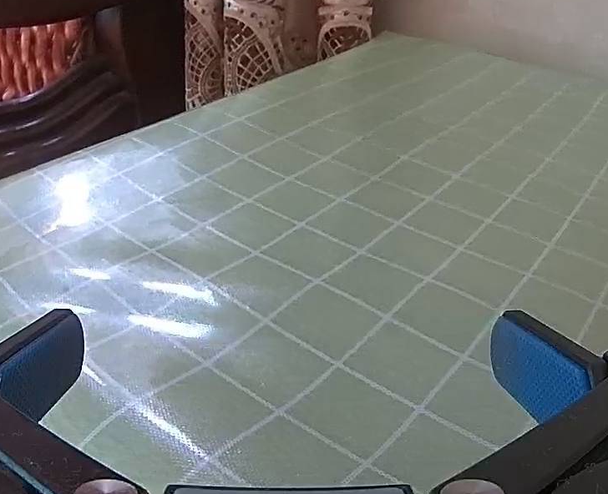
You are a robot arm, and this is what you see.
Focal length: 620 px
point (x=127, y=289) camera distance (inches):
10.5
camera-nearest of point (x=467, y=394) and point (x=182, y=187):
point (x=467, y=394)
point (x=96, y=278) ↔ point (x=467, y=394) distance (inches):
6.5
